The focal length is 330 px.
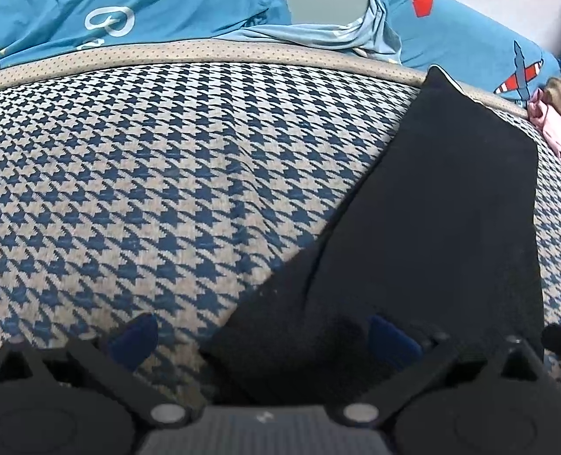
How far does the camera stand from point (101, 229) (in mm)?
201

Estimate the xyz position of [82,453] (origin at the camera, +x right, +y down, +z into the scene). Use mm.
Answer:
(-36, 41, 41)

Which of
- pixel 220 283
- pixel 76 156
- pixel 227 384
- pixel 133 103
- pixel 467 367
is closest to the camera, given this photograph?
pixel 467 367

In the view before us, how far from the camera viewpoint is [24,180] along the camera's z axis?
0.213 meters

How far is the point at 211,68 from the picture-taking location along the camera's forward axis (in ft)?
1.189

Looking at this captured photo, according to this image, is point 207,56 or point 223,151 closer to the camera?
point 223,151

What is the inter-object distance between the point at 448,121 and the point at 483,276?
191mm

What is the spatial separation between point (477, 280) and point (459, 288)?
2.3 cm

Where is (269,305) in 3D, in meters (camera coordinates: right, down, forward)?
(-0.006, 0.042, 0.171)

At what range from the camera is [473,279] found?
211mm

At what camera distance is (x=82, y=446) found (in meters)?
0.043

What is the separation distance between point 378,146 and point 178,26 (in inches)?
12.23

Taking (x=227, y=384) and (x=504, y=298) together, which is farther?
(x=504, y=298)

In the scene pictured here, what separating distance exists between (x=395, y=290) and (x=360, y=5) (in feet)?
1.422

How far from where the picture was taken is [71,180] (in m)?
0.223

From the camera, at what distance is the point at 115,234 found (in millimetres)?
201

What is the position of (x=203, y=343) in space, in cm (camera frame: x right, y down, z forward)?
(-4.0, 6.1, 16.0)

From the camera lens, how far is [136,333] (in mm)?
108

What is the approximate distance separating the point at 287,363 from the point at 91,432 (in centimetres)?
11.6

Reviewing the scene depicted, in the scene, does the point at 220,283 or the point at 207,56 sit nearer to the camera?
the point at 220,283

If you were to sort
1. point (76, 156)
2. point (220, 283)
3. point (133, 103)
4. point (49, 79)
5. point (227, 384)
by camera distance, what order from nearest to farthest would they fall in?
point (227, 384) → point (220, 283) → point (76, 156) → point (133, 103) → point (49, 79)

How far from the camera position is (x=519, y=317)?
196mm

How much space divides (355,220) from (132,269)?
14.9 centimetres
